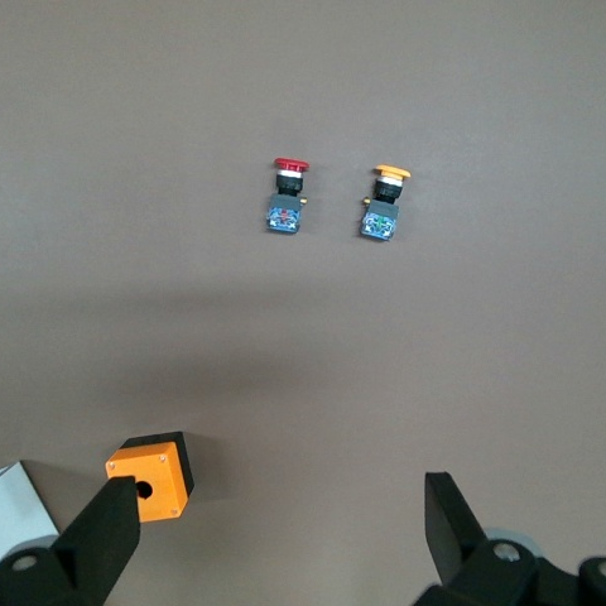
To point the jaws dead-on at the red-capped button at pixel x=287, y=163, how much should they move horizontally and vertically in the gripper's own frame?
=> left: 0.014 m and up: 0.168 m
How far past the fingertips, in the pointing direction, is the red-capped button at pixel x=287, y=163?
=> 0.377 m
